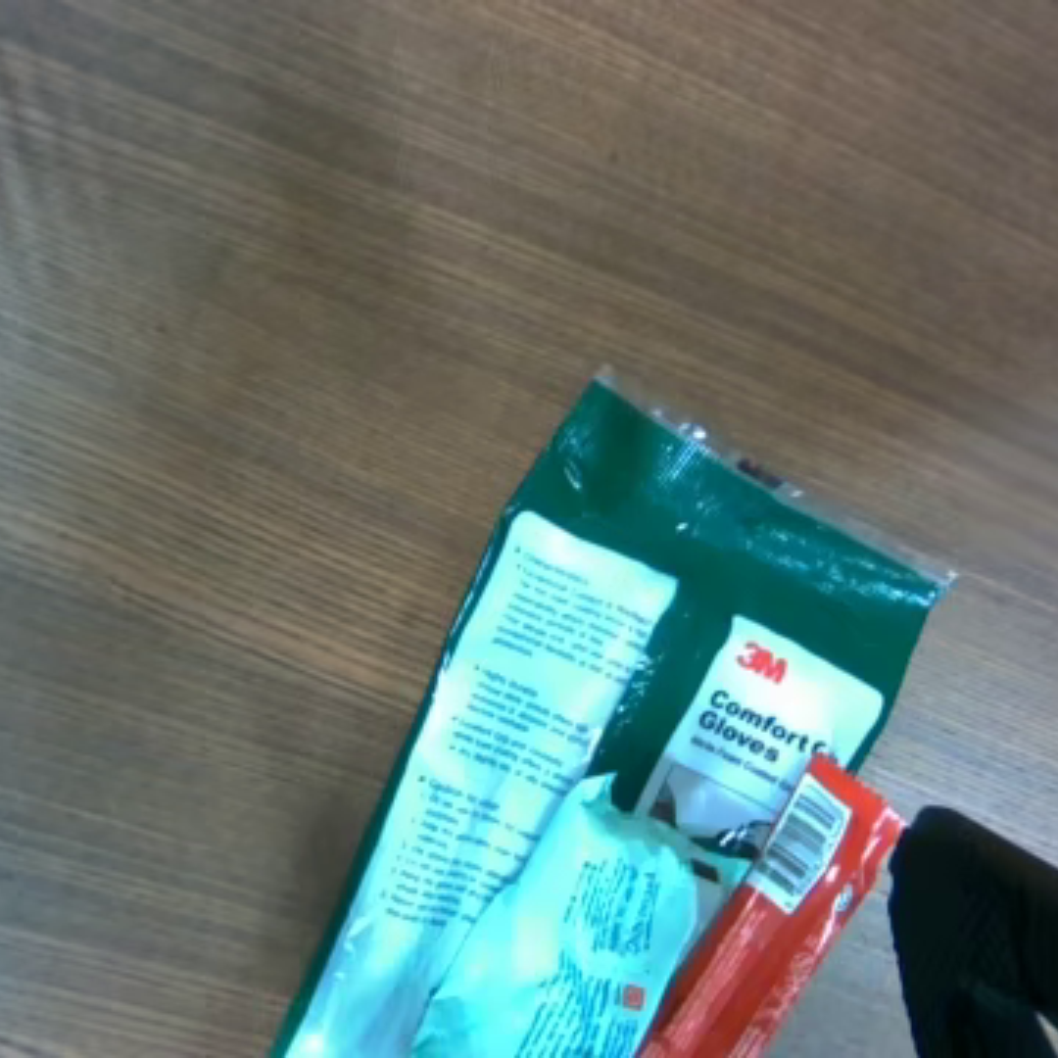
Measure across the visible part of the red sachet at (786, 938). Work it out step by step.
True size ≈ 2.8 cm
Opposite edges: (730, 903), (822, 961)
Size in pixels = √((822 − 730)² + (961 − 903)²) = 109 px
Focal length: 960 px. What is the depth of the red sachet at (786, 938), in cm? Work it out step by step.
Depth = focal length × true size / size in pixels = 960 × 2.8 / 109 = 24.7 cm
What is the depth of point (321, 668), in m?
0.270
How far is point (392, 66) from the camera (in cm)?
27.2
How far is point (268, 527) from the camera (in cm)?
26.7
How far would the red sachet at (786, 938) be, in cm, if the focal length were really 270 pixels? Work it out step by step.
Depth = focal length × true size / size in pixels = 270 × 2.8 / 109 = 6.9 cm
